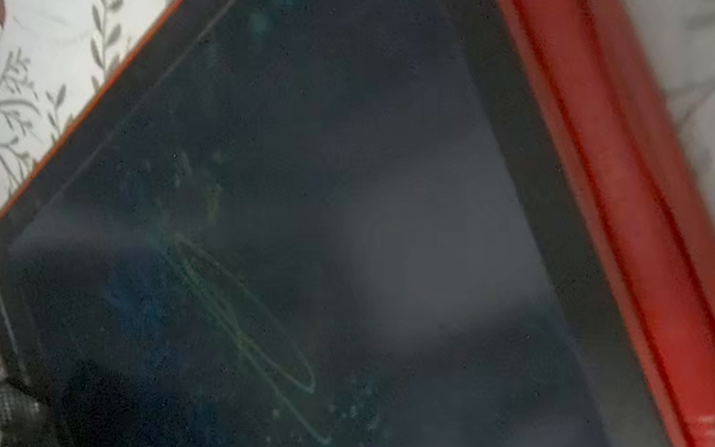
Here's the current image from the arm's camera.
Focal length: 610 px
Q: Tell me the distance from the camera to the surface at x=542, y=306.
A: 3.8 inches
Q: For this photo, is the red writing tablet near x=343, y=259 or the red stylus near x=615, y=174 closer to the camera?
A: the red stylus
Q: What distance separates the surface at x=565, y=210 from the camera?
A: 3.6 inches
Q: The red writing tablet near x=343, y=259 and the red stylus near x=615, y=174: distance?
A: 2.2 inches
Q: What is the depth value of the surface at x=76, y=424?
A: 7.9 inches
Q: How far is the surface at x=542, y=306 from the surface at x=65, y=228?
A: 5.8 inches
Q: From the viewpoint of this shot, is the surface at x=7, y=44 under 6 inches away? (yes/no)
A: no
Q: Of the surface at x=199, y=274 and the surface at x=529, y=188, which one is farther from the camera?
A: the surface at x=199, y=274
